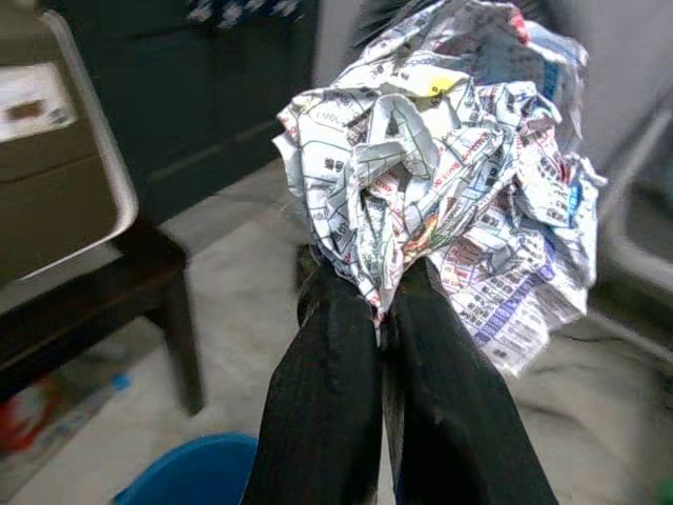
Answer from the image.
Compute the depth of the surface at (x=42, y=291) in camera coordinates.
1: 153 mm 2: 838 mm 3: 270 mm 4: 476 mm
4
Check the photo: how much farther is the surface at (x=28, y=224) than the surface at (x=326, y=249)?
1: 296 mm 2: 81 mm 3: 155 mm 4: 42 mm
1
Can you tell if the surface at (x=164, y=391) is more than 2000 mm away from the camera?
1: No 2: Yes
1
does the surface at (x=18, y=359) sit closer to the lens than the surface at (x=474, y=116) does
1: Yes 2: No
2
